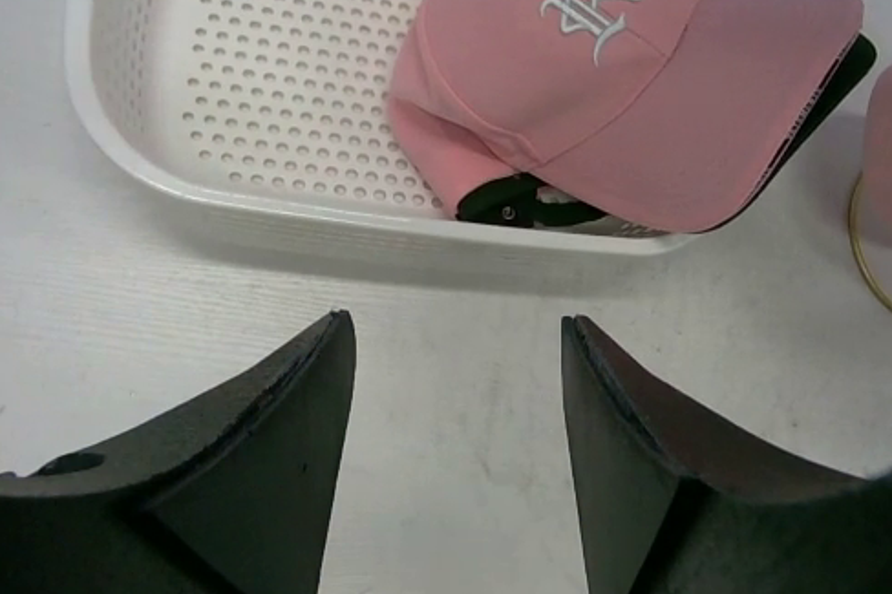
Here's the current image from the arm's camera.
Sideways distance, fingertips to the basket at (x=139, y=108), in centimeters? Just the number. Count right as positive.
-18.5

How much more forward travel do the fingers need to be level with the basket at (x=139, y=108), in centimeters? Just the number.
21.8

